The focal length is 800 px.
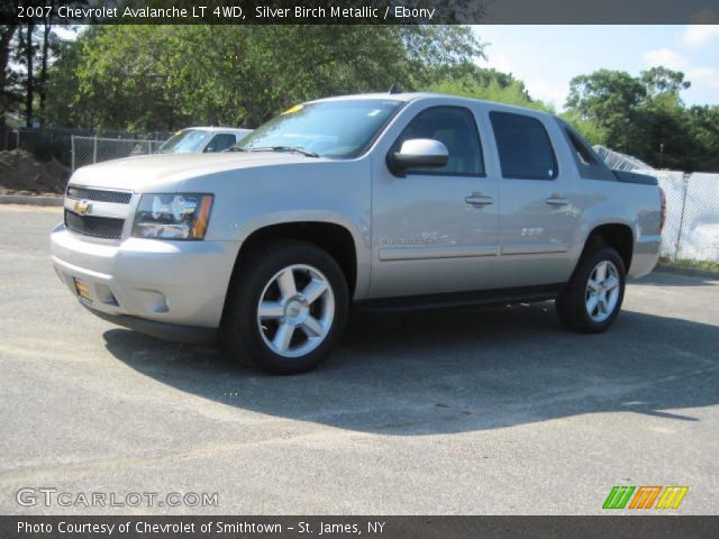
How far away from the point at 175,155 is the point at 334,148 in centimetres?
114

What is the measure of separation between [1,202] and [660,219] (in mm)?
15763

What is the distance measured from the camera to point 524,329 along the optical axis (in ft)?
24.4

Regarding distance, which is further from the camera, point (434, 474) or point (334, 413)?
point (334, 413)

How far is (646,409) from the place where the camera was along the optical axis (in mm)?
5074

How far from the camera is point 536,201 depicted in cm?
653

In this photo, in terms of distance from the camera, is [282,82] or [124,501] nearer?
[124,501]

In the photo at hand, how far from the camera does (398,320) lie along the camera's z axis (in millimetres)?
7418

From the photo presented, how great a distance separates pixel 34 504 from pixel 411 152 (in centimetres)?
327

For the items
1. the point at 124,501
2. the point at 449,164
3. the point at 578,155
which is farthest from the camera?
the point at 578,155

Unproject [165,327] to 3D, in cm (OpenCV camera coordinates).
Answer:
(-118, 35, 487)

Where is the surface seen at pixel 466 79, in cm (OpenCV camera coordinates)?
(313, -555, 2334)

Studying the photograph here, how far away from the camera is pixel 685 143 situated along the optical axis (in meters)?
65.3

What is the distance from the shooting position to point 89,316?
21.5 ft

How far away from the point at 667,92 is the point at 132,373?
80709mm

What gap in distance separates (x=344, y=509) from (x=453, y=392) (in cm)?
198

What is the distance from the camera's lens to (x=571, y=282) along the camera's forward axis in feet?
23.5

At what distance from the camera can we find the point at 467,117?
629 cm

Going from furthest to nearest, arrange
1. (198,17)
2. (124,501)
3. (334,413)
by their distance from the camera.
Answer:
(198,17) → (334,413) → (124,501)

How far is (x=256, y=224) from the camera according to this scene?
492cm

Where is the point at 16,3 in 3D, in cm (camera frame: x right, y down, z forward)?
(-1765, -1367, 4119)

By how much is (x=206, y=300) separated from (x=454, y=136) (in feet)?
8.11

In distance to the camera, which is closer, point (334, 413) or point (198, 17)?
point (334, 413)
